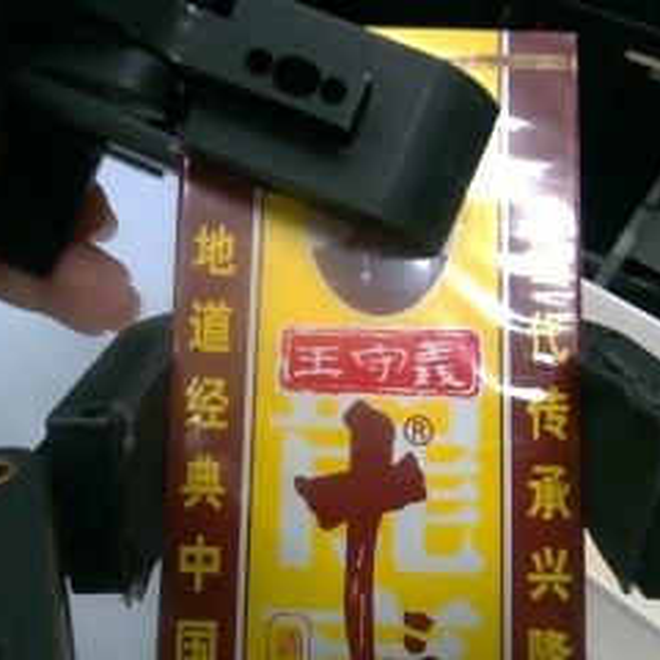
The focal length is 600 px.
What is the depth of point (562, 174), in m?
0.081
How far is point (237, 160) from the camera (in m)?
0.081
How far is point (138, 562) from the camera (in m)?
0.067
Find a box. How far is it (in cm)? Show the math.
Pixel: (375, 507)
Endpoints: (174, 345), (576, 345)
Size in the image = 576 − 174 = 402 px
Real size ≈ 5.1 cm
Distance = focal length × real size / size in the image = 600 × 5.1 / 402 = 7.6 cm
